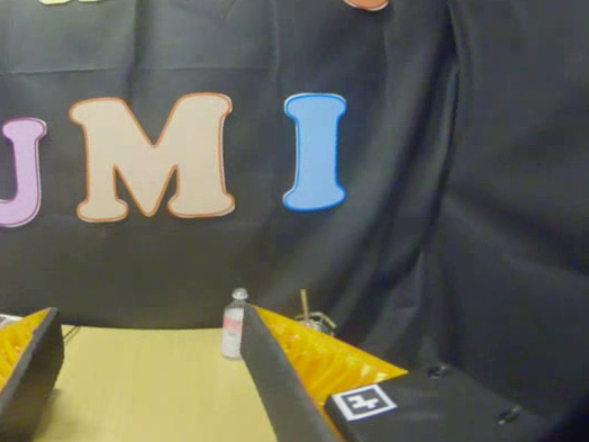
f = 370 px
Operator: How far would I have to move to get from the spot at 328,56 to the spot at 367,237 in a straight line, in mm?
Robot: 408 mm
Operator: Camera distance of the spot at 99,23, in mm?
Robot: 483 mm
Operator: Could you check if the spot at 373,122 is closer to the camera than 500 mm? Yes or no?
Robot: no
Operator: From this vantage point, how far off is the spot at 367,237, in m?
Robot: 0.747 m
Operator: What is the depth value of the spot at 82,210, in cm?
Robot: 56.2 cm
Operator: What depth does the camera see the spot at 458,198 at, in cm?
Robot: 76.5 cm
